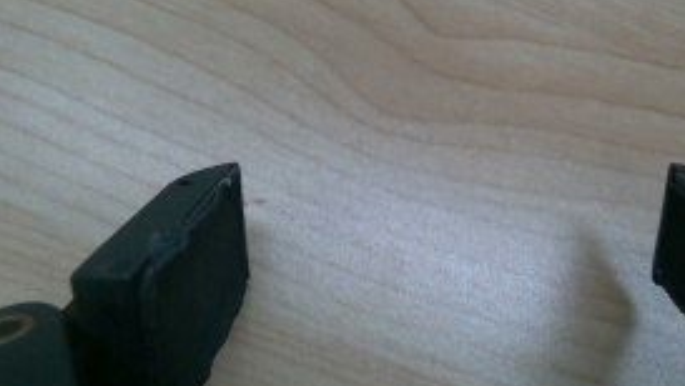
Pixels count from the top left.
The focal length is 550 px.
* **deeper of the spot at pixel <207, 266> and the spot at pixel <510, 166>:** the spot at pixel <510, 166>
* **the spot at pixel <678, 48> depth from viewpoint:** 12.5 centimetres
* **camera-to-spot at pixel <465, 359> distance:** 10.3 centimetres
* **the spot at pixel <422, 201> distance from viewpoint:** 11.4 centimetres
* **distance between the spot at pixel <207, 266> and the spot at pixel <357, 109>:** 5.6 centimetres
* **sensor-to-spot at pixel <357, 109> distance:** 12.1 centimetres
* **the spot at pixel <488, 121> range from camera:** 12.0 centimetres
